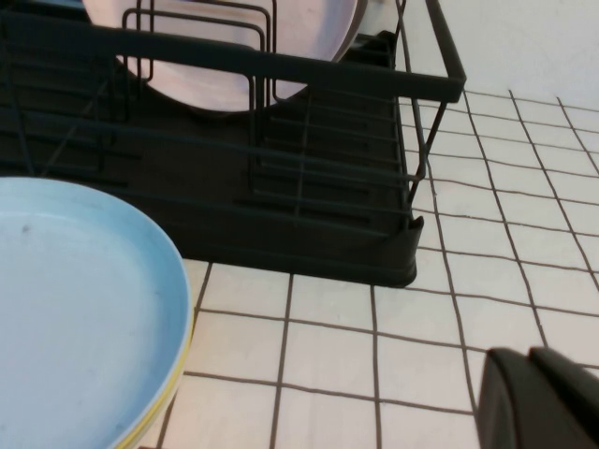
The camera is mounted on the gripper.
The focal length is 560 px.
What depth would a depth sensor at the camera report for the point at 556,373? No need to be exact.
About 10 cm.
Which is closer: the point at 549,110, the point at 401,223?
The point at 401,223.
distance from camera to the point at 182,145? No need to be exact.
About 39 cm.
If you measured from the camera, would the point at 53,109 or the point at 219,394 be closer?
The point at 219,394.
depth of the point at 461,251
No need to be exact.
About 36 cm.
